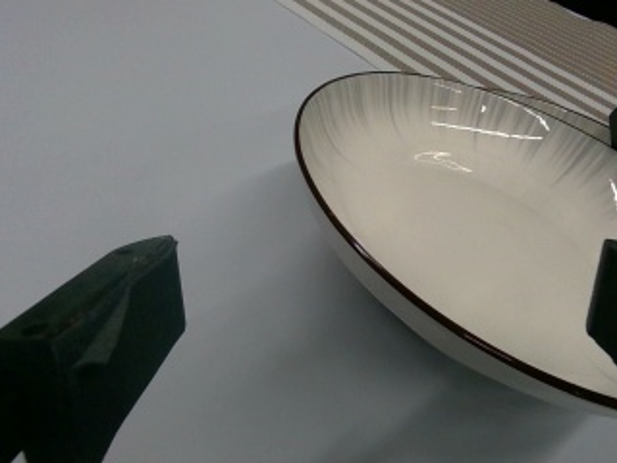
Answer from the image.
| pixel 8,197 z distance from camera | 8.1 in |
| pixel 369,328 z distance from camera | 6.9 in |
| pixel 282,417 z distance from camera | 5.9 in |
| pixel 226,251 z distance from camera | 7.7 in |
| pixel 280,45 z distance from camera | 13.0 in |
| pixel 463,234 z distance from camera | 8.0 in |
